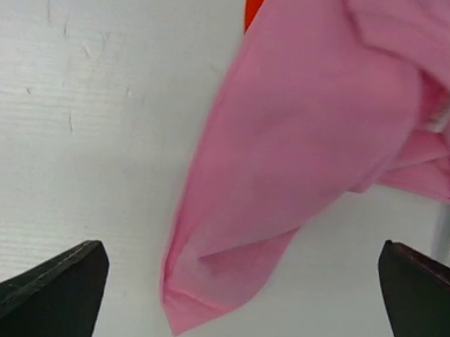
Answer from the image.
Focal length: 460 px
What's the left-right separation from the fingertips to the pink cloth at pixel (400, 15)? A rough figure will do. Reply in plain English.
=> 4 inches to the right, roughly.
What's the approach-axis offset to the pink cloth from the fingertips? A rough figure will do. Reply in plain English.
=> 6 inches from the fingertips.
